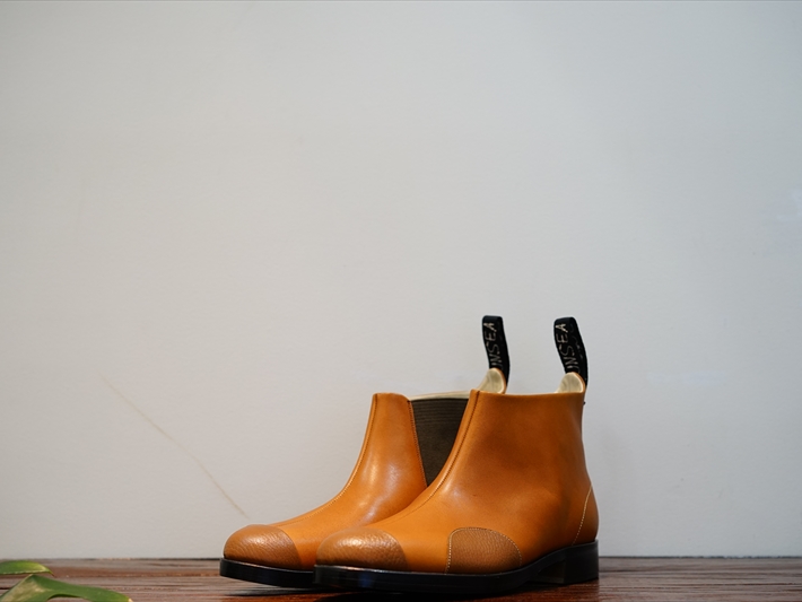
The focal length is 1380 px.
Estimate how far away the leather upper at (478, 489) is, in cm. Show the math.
Edges: (317, 550), (598, 522)
Actual size ≈ 22.4 cm
Size in pixels = √((598 - 317)² + (550 - 522)²) = 282 px
Distance from the camera = focal length · actual size / size in pixels = 1380 · 22.4 / 282 = 109.6 cm
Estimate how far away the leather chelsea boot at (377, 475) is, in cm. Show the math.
Edges: (239, 580), (502, 319)
Actual size ≈ 30.7 cm
Size in pixels = √((502 - 239)² + (580 - 319)²) = 371 px
Distance from the camera = focal length · actual size / size in pixels = 1380 · 30.7 / 371 = 114.2 cm
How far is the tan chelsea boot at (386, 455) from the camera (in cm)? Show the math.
Edges: (237, 579), (502, 318)
Actual size ≈ 30.8 cm
Size in pixels = √((502 - 237)² + (579 - 318)²) = 372 px
Distance from the camera = focal length · actual size / size in pixels = 1380 · 30.8 / 372 = 114.3 cm
